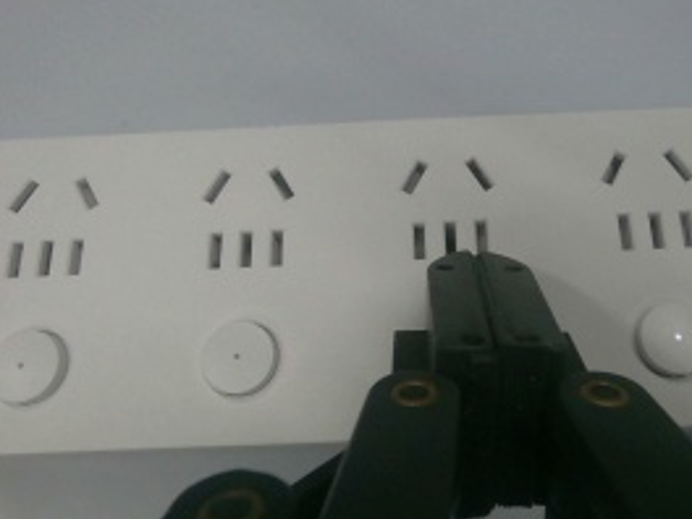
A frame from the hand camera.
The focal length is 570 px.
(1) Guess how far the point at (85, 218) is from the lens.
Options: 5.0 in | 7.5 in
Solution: 5.0 in
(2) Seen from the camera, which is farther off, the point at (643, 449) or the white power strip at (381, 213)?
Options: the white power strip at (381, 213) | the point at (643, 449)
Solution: the white power strip at (381, 213)
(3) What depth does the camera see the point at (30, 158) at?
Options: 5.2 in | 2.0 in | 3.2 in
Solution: 5.2 in
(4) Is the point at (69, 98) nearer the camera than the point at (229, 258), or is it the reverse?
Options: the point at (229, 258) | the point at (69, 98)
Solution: the point at (229, 258)
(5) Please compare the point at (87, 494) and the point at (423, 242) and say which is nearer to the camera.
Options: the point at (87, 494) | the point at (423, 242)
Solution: the point at (423, 242)
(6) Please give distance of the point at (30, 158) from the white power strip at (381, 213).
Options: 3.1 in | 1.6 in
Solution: 3.1 in
